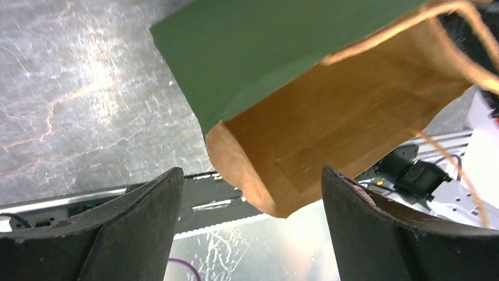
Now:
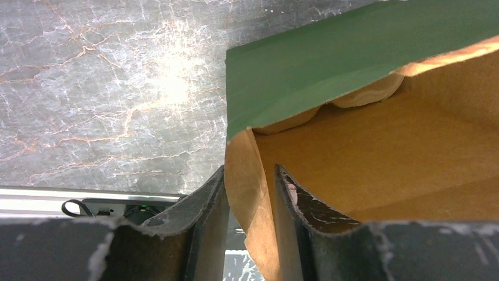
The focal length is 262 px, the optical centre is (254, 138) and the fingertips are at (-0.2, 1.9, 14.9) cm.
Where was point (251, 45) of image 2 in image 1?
[172, 21]
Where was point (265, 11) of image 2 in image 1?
out of view
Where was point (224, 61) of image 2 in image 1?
[144, 38]
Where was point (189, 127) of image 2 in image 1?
[121, 112]
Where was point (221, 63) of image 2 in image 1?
[141, 40]
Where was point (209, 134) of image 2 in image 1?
[144, 116]
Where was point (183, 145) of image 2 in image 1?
[119, 132]
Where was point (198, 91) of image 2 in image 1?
[123, 73]
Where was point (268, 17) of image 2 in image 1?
out of view
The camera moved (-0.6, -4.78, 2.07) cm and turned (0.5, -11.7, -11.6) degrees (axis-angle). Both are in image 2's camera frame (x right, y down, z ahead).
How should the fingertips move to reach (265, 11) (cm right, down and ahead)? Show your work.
In image 1: out of view, so can't triangulate
Estimated depth ~ 32.7 cm
Right of the camera ~ 1.4 cm
Down from the camera ~ -16.0 cm
From the fingertips = (right, down, depth) - fingertips = (1.4, -16.0, 32.7) - (-0.2, 1.9, 14.9) = (1.6, -17.9, 17.8) cm
Is that point where the fingertips would close? no
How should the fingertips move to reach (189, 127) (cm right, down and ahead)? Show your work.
In image 1: (121, 112)
Lens distortion: small
With the camera's turn undone = (121, 112) rotated by (-0.5, 11.7, 11.6) degrees = (189, 97)
Shift in y = 97 - 127 = -30 px
Pixels from centre = 97 - 138 = -41 px
Depth = (focal length * move down - pixels from centre * move ahead) / shift = (262 * (-4.78) - (-41) * 2.07) / (-30) = (-1252.36 - (-84.87)) / (-30) = -1167.49 / (-30) = 38.9 cm
Right of the camera ~ -9.8 cm
Down from the camera ~ -1.5 cm
From the fingertips = (right, down, depth) - fingertips = (-9.8, -1.5, 38.9) - (-0.2, 1.9, 14.9) = (-9.6, -3.4, 24.0) cm
Is that point where the fingertips would close? no
